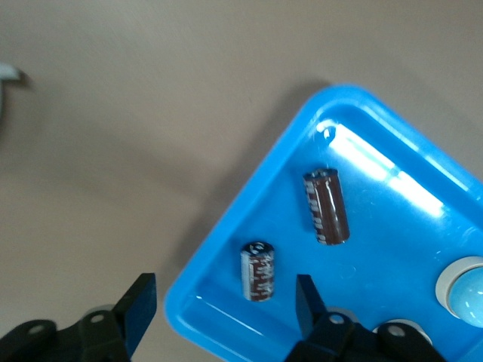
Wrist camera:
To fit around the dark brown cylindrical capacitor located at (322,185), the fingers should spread 0.03 meters.
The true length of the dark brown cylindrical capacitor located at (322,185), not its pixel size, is 0.07 meters.
